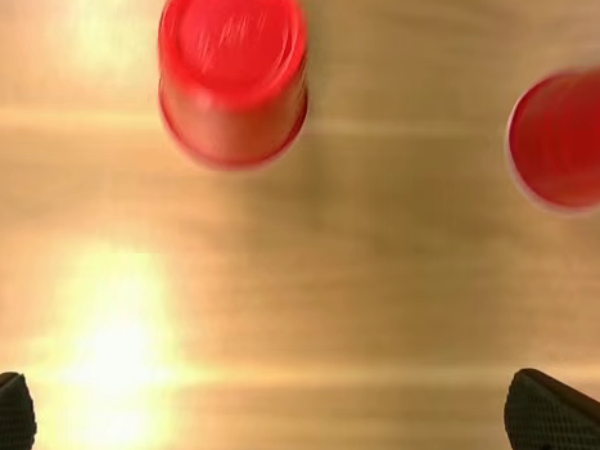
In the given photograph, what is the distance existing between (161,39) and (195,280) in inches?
6.35

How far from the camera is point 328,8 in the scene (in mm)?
324

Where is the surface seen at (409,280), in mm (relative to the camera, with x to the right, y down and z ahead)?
(72, 37, 338)

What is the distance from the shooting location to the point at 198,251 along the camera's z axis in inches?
12.52

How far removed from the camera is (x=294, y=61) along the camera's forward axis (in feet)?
0.69

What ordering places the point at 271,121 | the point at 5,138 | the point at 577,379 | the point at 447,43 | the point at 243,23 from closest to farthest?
the point at 243,23
the point at 271,121
the point at 5,138
the point at 447,43
the point at 577,379

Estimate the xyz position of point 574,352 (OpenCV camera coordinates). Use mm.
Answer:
(189, 88, 357)

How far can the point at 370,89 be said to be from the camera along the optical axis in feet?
1.08

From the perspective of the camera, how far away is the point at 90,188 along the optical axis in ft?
1.01

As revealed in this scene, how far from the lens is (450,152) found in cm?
33.9

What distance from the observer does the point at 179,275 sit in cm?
31.7

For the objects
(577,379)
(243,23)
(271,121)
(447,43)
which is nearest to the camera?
(243,23)

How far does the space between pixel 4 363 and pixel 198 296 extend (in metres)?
0.13

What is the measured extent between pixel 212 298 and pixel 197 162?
0.09 meters

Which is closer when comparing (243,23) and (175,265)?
(243,23)

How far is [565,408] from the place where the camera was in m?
0.07

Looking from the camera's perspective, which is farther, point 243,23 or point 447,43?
point 447,43

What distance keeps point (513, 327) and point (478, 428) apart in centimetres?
7.3

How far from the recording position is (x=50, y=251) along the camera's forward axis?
12.00 inches

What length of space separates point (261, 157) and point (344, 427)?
186mm

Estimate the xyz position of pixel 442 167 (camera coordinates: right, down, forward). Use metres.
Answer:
(0.093, -0.038, 0.339)

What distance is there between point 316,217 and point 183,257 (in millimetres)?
90

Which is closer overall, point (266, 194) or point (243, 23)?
point (243, 23)
